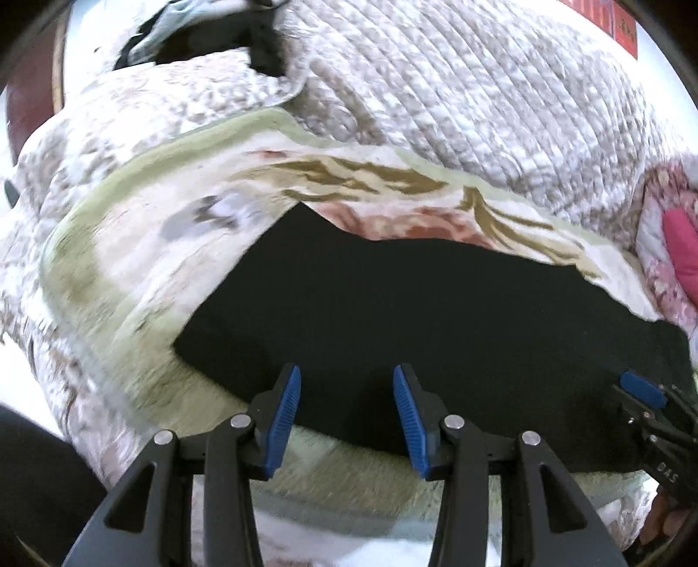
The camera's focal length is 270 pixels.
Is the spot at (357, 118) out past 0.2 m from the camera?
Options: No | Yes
Yes
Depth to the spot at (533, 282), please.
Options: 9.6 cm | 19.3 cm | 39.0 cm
19.3 cm
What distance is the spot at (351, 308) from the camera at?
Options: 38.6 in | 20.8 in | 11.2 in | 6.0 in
6.0 in
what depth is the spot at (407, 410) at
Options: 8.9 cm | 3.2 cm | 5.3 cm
8.9 cm
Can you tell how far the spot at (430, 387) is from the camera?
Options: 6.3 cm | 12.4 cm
12.4 cm
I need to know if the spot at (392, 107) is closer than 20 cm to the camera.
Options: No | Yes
No
